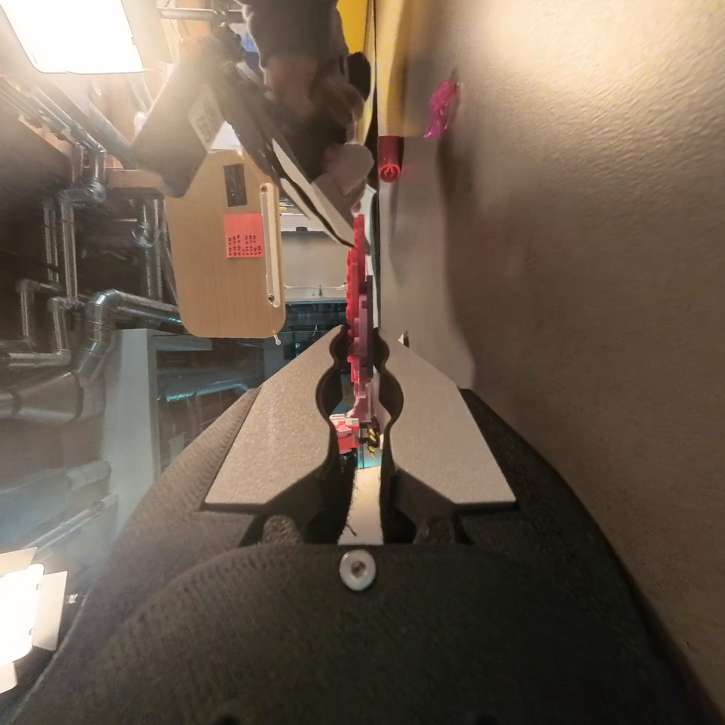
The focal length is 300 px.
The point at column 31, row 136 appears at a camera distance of 2.3m.
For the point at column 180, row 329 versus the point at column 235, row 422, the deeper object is the point at column 180, row 329.
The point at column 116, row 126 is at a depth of 3.0m.
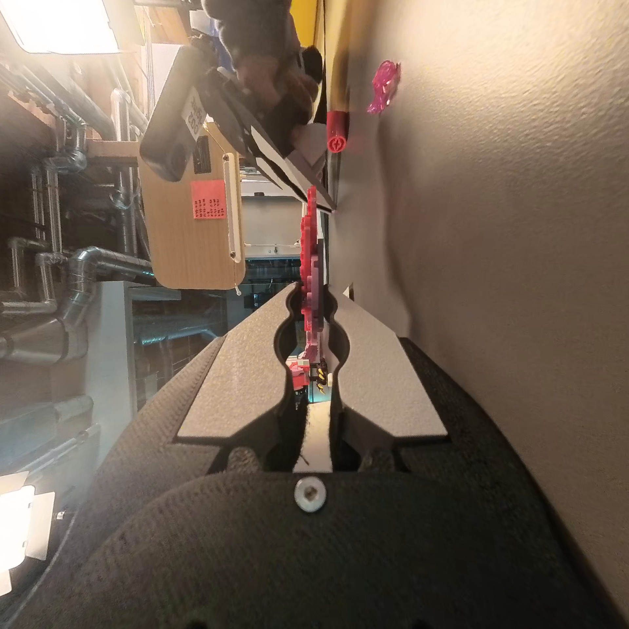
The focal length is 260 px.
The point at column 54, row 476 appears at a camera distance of 2.6m.
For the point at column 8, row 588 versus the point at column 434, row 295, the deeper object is the point at column 8, row 588.
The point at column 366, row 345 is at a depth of 0.1m.
